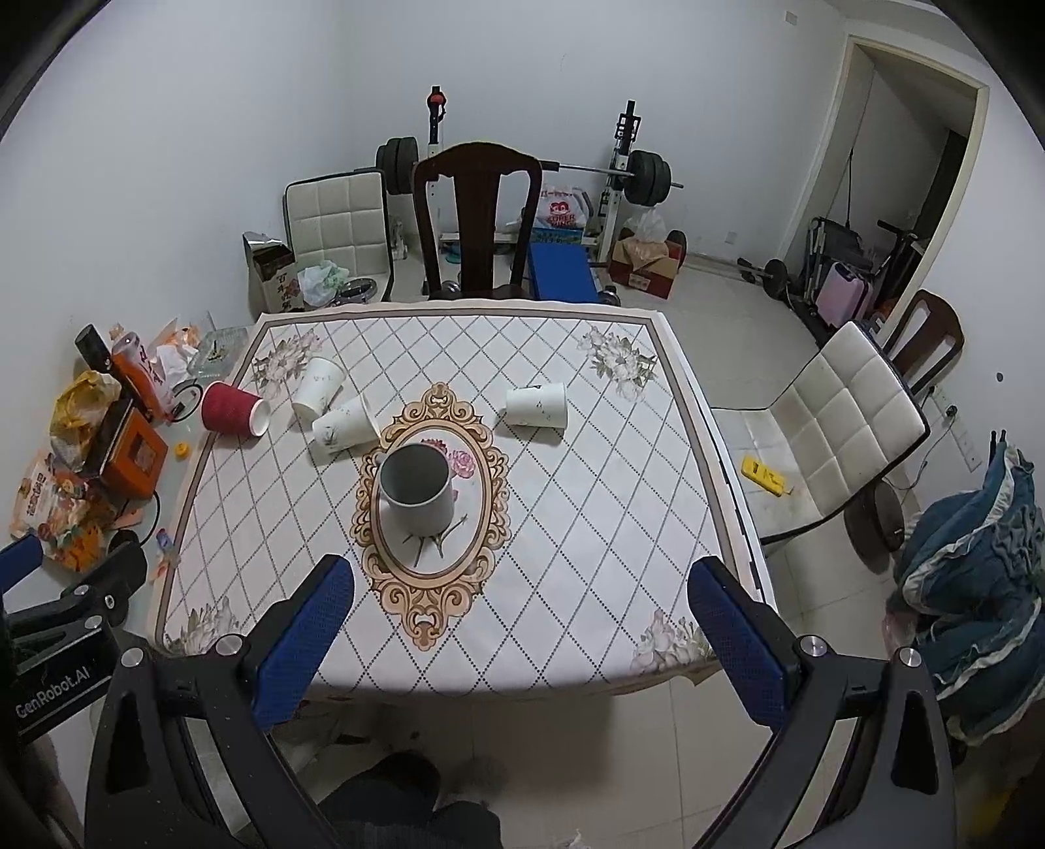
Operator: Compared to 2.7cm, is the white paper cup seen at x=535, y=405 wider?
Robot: Yes.
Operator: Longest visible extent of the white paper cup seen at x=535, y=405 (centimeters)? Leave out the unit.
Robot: 8.9
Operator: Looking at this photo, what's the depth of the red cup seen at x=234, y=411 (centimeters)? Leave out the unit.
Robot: 52.0
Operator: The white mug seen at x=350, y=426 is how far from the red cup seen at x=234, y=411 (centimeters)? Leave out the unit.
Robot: 21.6
